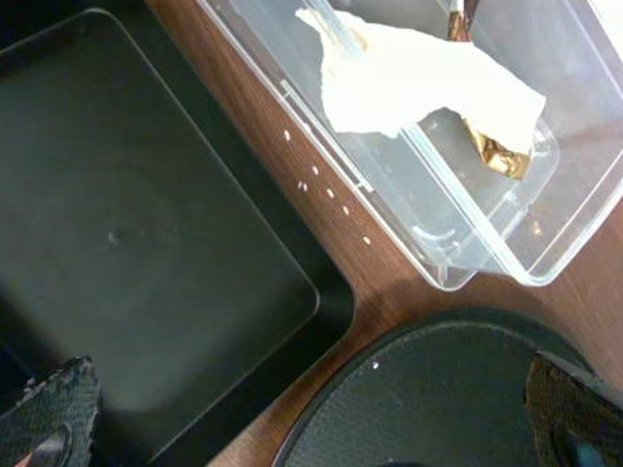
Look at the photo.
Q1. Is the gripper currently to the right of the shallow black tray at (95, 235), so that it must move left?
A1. Yes

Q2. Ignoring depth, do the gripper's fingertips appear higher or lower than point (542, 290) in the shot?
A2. Lower

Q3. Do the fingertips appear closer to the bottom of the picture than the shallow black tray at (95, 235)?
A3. Yes

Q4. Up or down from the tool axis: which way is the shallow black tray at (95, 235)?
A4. down

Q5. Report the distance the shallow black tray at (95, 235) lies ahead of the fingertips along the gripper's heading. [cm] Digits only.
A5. 16.9

